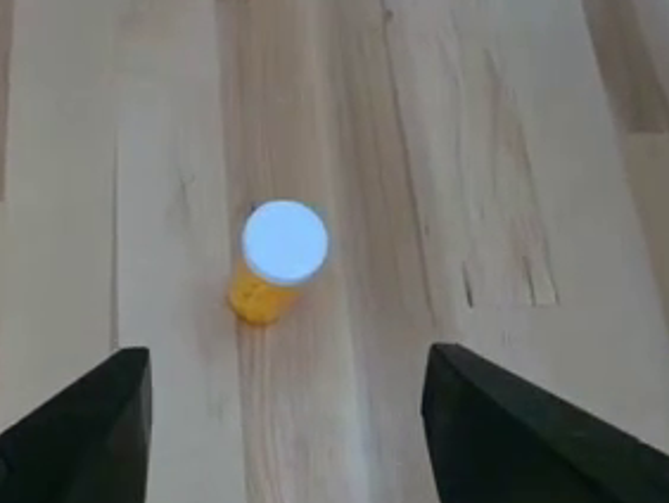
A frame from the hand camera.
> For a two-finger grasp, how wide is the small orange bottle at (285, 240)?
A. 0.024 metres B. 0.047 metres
A.
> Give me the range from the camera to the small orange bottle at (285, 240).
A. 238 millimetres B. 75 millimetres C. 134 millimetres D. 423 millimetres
A.
